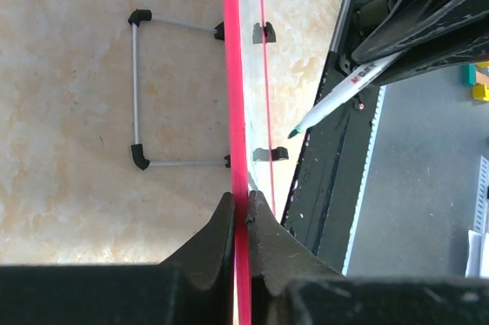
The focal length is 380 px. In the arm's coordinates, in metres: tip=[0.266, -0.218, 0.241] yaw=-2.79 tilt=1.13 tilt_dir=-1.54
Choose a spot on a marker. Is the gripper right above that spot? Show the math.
Marker: pixel (364, 74)
Spot straight below the gripper: (105, 208)
Gap right in the image ~ 0.075 m
Gap up in the image ~ 0.068 m
Image right, in the arm's axes = (cos(yaw), sin(yaw)) = (cos(-2.79), sin(-2.79)) = (-0.939, -0.344)
Image up, in the arm's axes = (-sin(yaw), cos(yaw)) = (0.344, -0.939)
Move = gap right * image right + gap up * image up = 0.075 * (-0.939, -0.344) + 0.068 * (0.344, -0.939) = (-0.047, -0.090) m
New position = tip + move = (0.266, -0.218) + (-0.047, -0.090) = (0.219, -0.308) m
Distance to move = sqrt((-0.047)**2 + (-0.090)**2) = 0.102 m
Lined up (within 0.02 m)? 0.102 >= 0.02, so no
